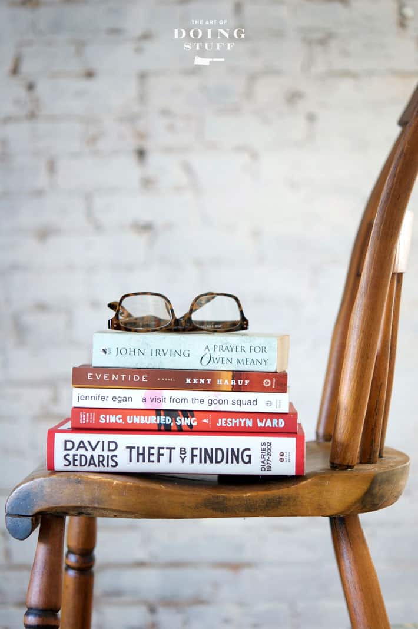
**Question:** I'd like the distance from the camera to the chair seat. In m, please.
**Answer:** 0.778 m

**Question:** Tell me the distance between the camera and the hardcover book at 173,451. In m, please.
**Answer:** 0.797 m

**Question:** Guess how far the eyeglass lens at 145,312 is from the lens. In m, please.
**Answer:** 0.902 m

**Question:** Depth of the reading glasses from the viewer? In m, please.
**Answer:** 0.893 m

